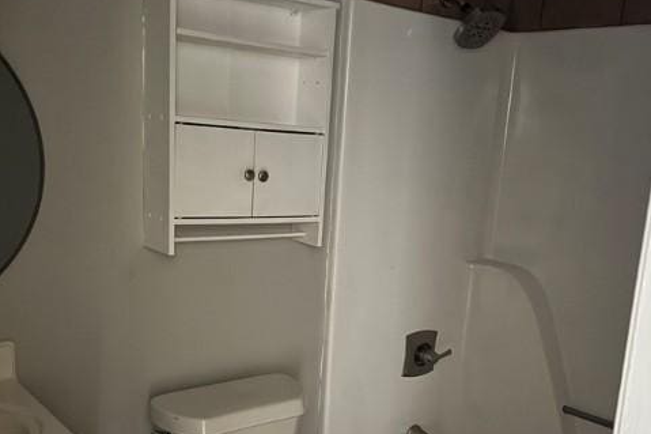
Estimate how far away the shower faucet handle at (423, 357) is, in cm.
256.6
